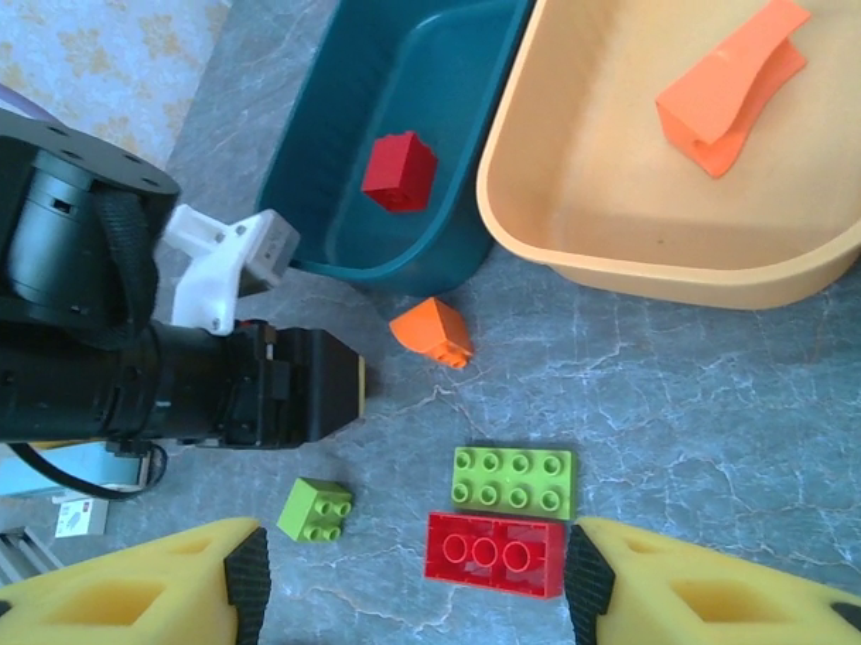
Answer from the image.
If you spun the picture half a turn, which of the red cube at (400, 170) or the green brick at (519, 481) would sit lower in the frame?
the red cube
Which of the red cube at (400, 170) or the green brick at (519, 481) would a wiper moving downward from the image's top border reach sooner?
the red cube
